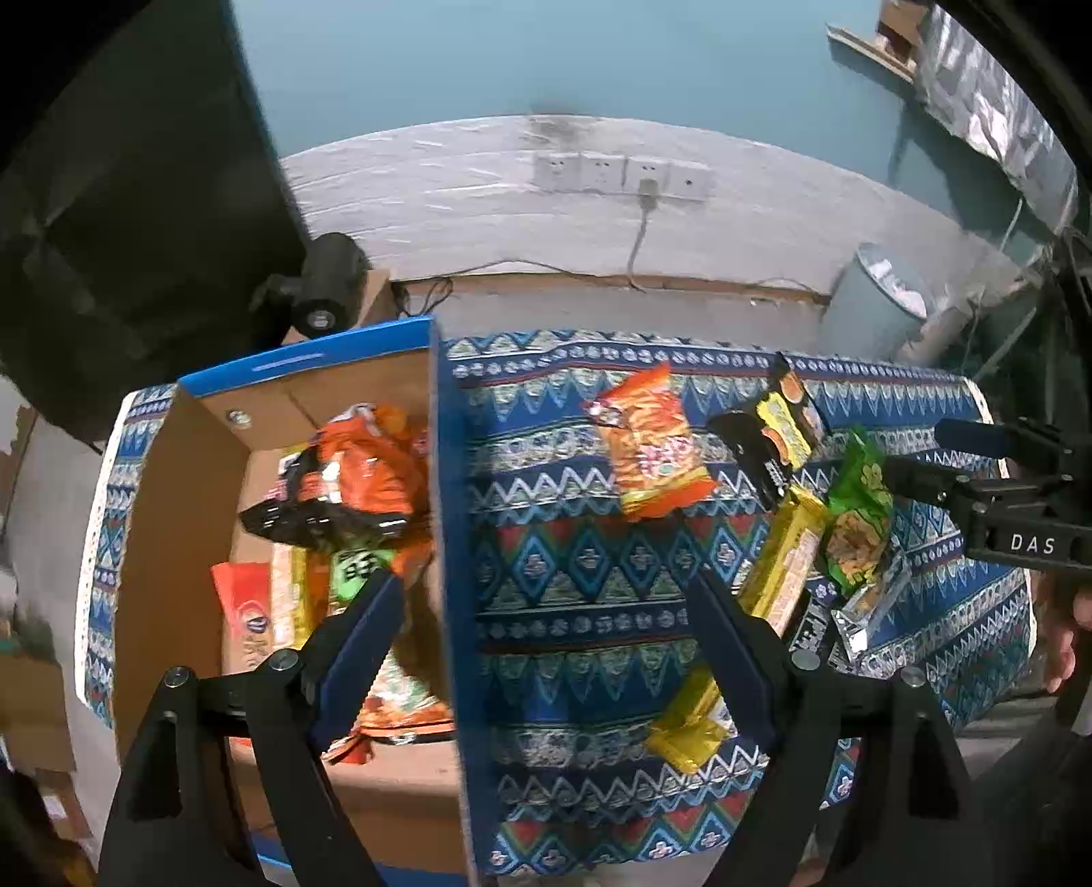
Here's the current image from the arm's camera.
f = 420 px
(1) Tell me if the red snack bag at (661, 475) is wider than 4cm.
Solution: Yes
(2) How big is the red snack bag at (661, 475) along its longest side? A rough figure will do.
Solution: Roughly 9cm
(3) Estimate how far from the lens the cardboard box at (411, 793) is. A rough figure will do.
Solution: Roughly 20cm
